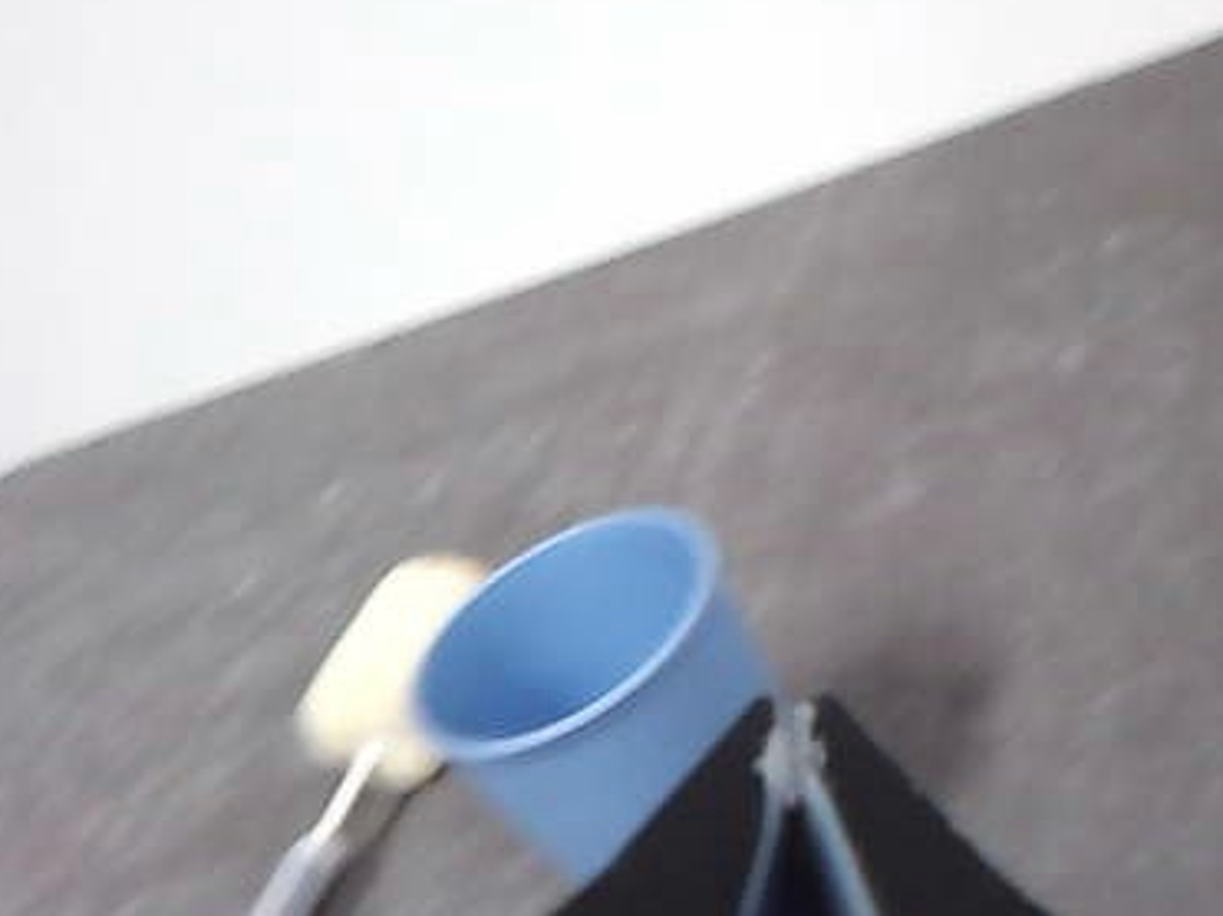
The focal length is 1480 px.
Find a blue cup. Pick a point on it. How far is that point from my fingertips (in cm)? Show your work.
Where the fingertips would meet: at (793, 734), depth: about 13.4 cm
Blue cup: at (641, 690), depth: about 31.9 cm
Forward = object depth - fingertip depth = 31.9 - 13.4 = 18.5 cm
Right of the fingertips: about -3.3 cm
Down from the fingertips: about 2.6 cm
Distance = sqrt(forward^2 + right^2 + down^2) = sqrt(18.5^2 + (-3.3)^2 + 2.6^2) = 19.0 cm
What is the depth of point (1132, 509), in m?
0.466
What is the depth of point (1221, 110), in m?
0.667
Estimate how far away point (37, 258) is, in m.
0.954
